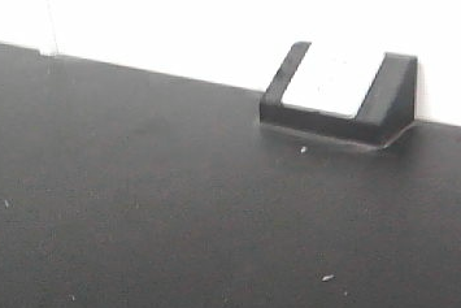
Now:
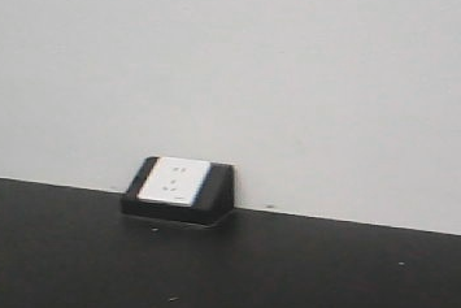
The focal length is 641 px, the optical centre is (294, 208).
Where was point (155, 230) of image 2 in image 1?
[303, 150]
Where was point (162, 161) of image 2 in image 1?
[316, 49]
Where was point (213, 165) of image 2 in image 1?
[388, 56]
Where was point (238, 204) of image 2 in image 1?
[420, 115]
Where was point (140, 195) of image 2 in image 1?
[285, 98]
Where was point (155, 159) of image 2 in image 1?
[306, 45]
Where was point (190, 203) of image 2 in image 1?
[353, 113]
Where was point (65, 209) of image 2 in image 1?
[188, 113]
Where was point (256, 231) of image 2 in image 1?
[450, 160]
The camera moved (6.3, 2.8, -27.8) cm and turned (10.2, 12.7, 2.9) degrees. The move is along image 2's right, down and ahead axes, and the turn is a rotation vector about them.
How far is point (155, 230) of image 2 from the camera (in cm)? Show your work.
In image 1: (303, 150)
Lens distortion: small
Corrected for the turn = (303, 150) rotated by (-10.2, -12.7, -2.9) degrees = (159, 268)
Parallax in y = 268 - 230 = 38 px
Pixels from centre = 268 - 208 = 60 px
Depth = (focal length * move down - pixels from centre * move ahead) / parallax = (641 * 2.8 - 60 * (-27.8)) / 38 = (1794.8 - (-1668)) / 38 = 3462.8 / 38 = 91.1 cm
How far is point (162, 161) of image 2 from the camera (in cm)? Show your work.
In image 1: (316, 49)
Lens distortion: small
Corrected for the turn = (316, 49) rotated by (-10.2, -12.7, -2.9) degrees = (168, 168)
Parallax in y = 168 - 161 = 7 px, too small to triangulate
Depth by eye: about 98.8 cm
